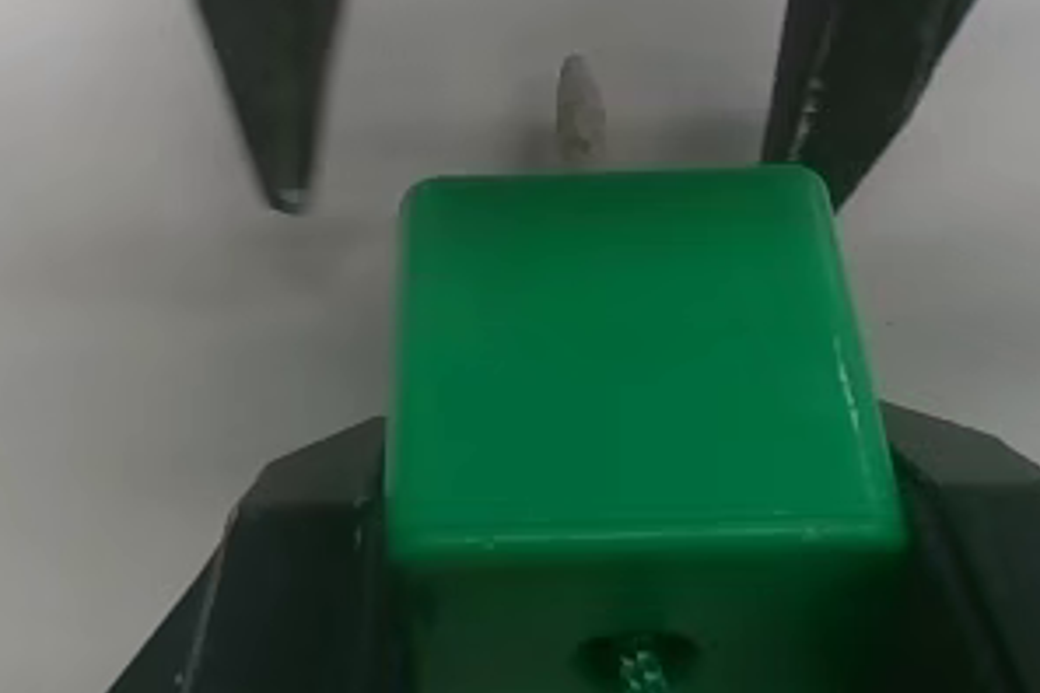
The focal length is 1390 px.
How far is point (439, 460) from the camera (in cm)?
7.7
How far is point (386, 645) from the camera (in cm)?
7.5
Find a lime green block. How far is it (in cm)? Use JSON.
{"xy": [639, 432], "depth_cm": 7.7}
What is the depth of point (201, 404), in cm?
11.4
